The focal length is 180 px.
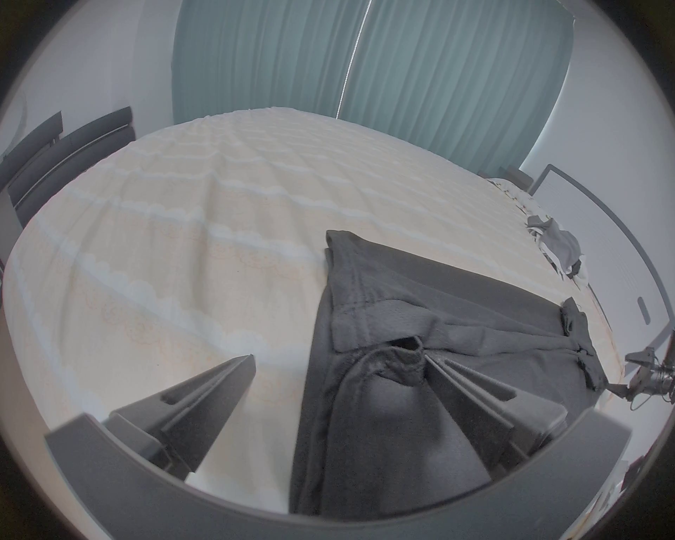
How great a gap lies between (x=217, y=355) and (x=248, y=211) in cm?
12.3

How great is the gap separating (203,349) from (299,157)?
0.291 m

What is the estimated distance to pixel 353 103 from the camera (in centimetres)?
106.3

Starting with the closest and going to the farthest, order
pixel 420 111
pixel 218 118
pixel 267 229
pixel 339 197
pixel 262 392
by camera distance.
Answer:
1. pixel 262 392
2. pixel 267 229
3. pixel 339 197
4. pixel 218 118
5. pixel 420 111

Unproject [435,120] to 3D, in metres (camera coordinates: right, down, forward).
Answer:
(0.762, -1.145, 1.042)

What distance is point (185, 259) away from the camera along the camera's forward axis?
10.1 centimetres

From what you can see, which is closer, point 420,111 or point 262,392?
point 262,392

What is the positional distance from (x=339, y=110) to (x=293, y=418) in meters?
1.643

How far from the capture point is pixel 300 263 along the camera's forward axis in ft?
0.426

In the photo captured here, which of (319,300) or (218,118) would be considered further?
(218,118)

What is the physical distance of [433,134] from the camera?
1132mm

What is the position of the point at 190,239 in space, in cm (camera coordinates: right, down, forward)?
(-10.8, -2.3, 11.2)

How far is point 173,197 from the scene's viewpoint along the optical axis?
136 mm

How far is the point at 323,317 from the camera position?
4.14 inches

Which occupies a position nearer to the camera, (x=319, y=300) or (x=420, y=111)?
(x=319, y=300)

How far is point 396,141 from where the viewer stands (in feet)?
2.571

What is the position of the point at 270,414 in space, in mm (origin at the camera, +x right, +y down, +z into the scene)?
(-29, 65, 66)

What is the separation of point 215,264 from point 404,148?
2.768ft

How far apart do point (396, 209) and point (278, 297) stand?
0.626 feet

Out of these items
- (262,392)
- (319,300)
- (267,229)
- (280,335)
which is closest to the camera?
(262,392)

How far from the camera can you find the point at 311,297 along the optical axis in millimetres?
114

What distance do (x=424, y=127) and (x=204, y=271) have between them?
1678mm

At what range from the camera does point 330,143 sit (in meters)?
0.376
